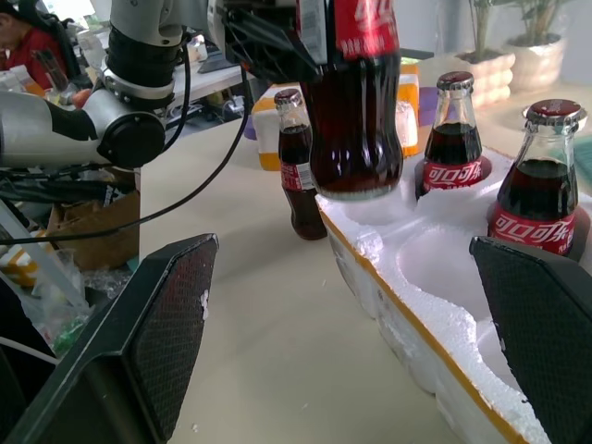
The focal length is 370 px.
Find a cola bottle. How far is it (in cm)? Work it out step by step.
Position in the image: (453, 148)
Endpoints: (452, 72), (452, 188)
Apparent size = 188 - 72 = 116 px
Actual size ≈ 9.6 cm
Distance from the camera = focal length × actual size / apparent size = 370 × 9.6 / 116 = 30.6 cm
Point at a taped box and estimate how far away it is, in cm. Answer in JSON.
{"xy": [405, 263], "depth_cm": 27.2}
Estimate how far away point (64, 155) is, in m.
0.335
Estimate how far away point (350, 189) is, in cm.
22.2
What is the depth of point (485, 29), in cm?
57.3
